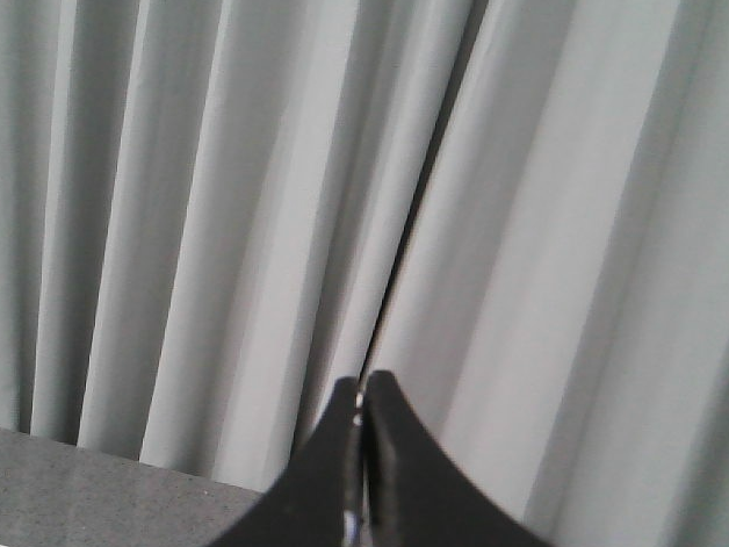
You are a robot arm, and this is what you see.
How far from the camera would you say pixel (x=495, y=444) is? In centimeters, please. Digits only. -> 71.5
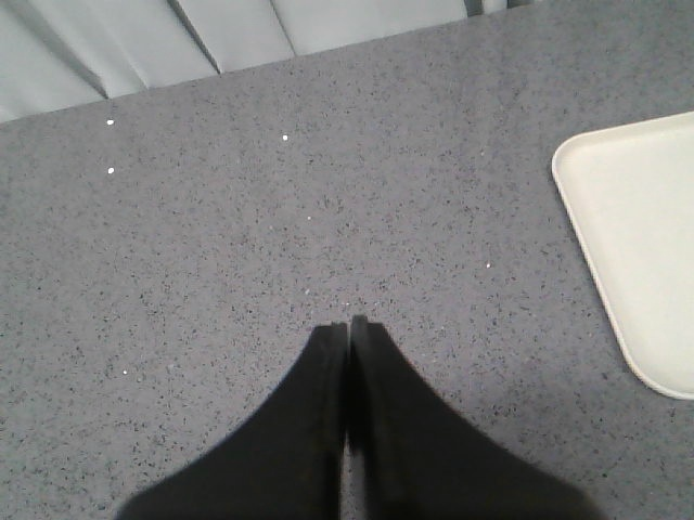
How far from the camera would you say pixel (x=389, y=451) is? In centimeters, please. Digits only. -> 7.1
